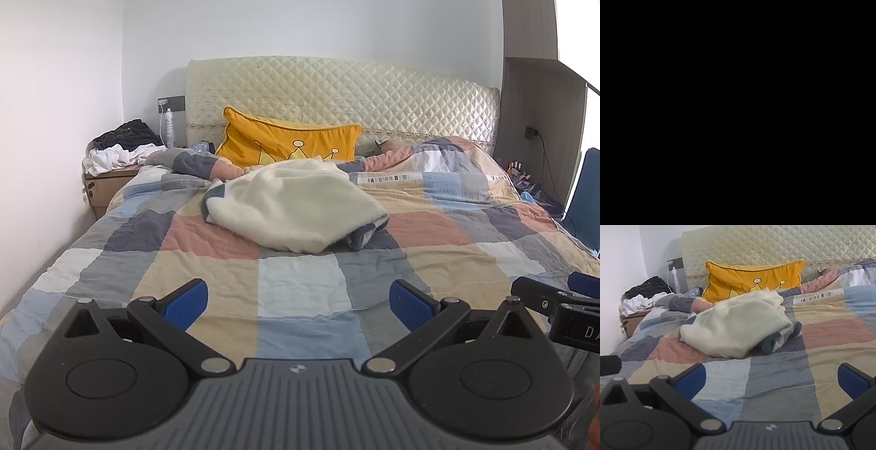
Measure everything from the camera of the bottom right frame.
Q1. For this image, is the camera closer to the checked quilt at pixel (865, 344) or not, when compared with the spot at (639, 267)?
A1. yes

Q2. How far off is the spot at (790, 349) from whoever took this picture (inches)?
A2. 22.6 inches

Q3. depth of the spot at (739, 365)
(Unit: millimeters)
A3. 557 millimeters

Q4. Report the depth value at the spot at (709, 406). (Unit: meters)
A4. 0.445 meters

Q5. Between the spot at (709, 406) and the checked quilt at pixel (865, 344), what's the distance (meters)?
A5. 0.468 meters

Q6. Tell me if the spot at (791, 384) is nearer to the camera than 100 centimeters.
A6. yes

